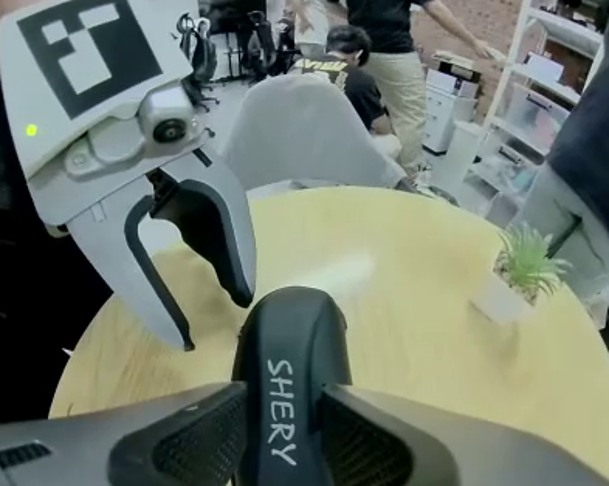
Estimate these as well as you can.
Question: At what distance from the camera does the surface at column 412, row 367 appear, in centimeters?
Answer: ~15.9 cm

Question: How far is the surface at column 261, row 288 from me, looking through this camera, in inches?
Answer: ~8.1 in

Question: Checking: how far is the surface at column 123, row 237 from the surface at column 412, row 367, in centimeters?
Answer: ~21.3 cm

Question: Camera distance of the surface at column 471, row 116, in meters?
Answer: ~2.010 m

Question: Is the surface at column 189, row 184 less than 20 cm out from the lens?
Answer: yep

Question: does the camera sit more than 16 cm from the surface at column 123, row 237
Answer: nope

